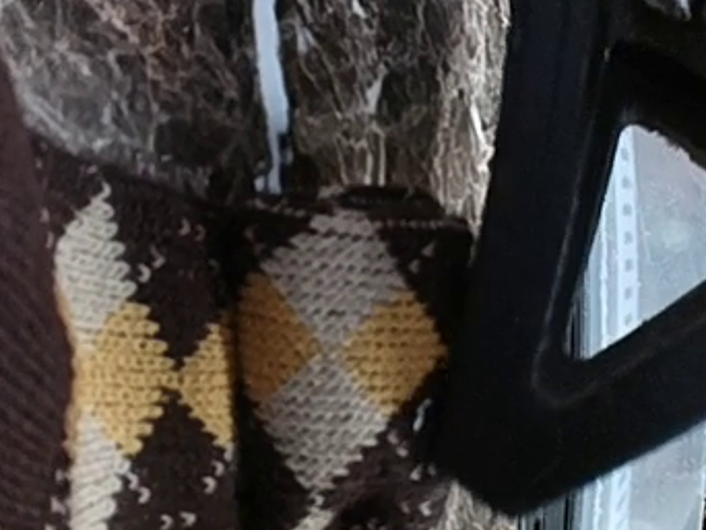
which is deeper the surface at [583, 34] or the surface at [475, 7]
Comparing the surface at [583, 34] with the surface at [475, 7], the object at greater depth is the surface at [475, 7].

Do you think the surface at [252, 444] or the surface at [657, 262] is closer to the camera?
Of the surface at [252, 444] and the surface at [657, 262], the one in front from the camera's view is the surface at [252, 444].

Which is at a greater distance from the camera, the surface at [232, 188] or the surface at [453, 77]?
Between the surface at [232, 188] and the surface at [453, 77], the one lying at greater depth is the surface at [453, 77].

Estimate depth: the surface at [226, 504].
In camera coordinates, the surface at [226, 504] has a depth of 0.081 m.

